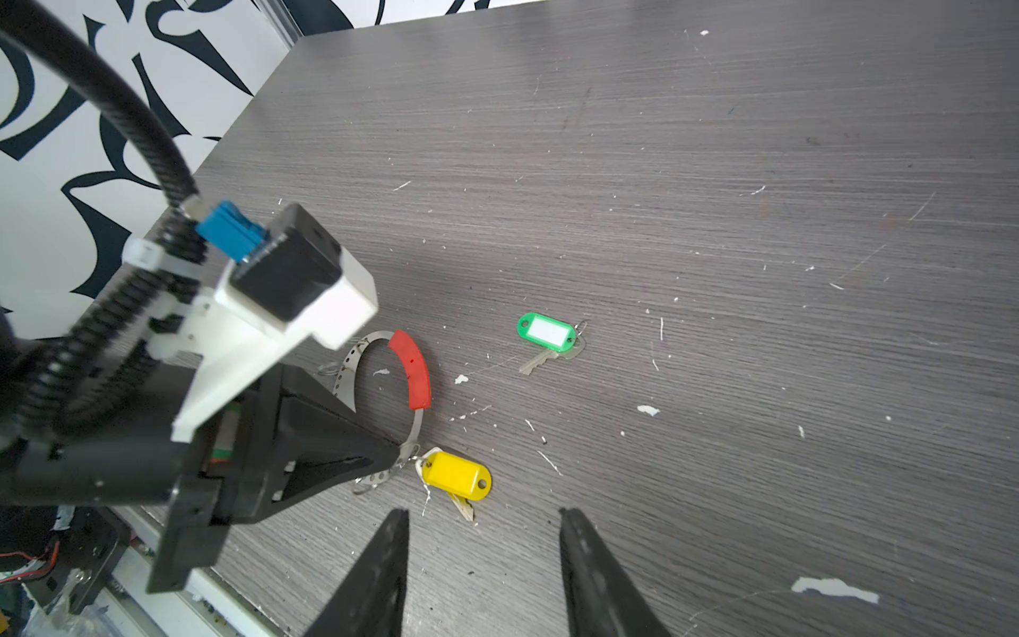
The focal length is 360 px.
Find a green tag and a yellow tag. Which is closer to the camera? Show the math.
Green tag: at (543, 330), depth ~ 27.8 cm
Yellow tag: at (454, 474), depth ~ 24.5 cm
Depths: 24.5 < 27.8
Closer: yellow tag
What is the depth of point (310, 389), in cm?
19.1
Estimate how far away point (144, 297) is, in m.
0.119
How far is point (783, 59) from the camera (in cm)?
33.1
